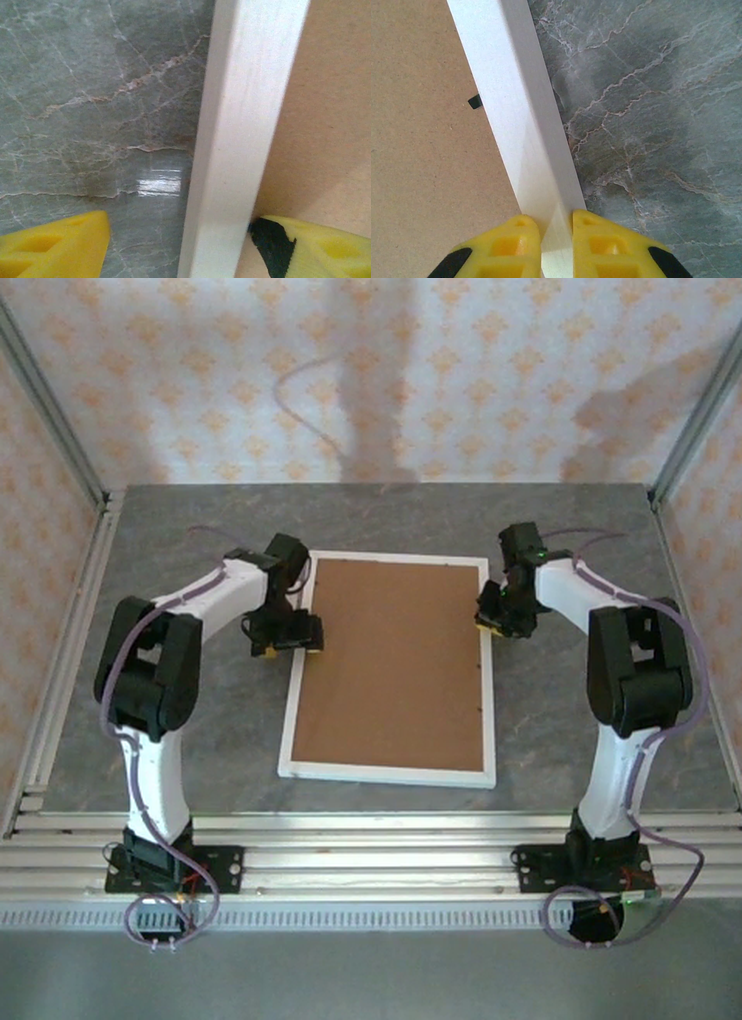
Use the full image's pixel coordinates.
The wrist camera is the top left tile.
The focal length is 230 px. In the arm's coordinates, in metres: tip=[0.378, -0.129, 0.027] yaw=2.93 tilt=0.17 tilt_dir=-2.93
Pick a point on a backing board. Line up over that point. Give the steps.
Backing board: at (324, 127)
Going straight down, the gripper lands at: (185, 224)
Gap right in the image: about 0.062 m
Gap up in the image: about 0.034 m
Image right, in the arm's axes = (cos(yaw), sin(yaw)) = (cos(2.93), sin(2.93)) = (-0.978, 0.210)
Image up, in the arm's axes = (-sin(yaw), cos(yaw)) = (-0.210, -0.978)
Move = gap right * image right + gap up * image up = 0.062 * (-0.978, 0.210) + 0.034 * (-0.210, -0.978) = (-0.068, -0.020) m
Target = tip + move = (0.378, -0.129) + (-0.068, -0.020) = (0.310, -0.149) m
Distance to move = sqrt((-0.068)^2 + (-0.020)^2) = 0.071 m
Lined up already (within 0.02 m)? 0.071 >= 0.02, so no
